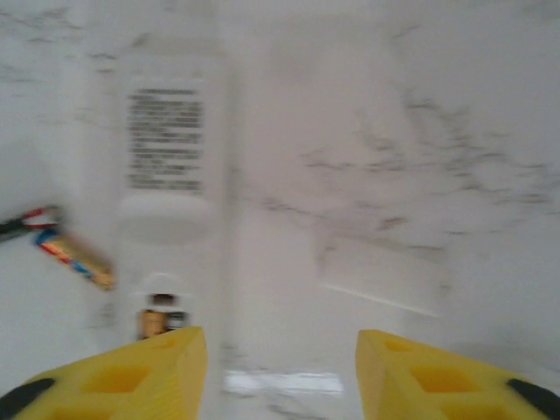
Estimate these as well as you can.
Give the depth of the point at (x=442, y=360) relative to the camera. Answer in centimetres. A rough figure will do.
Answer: Roughly 7 cm.
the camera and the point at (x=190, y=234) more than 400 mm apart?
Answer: No.
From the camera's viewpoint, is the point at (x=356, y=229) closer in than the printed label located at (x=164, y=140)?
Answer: No.
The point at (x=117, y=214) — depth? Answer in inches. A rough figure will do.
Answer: Roughly 6 in.
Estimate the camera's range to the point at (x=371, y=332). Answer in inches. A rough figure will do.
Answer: Roughly 3 in.
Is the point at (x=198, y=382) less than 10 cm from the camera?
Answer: Yes.
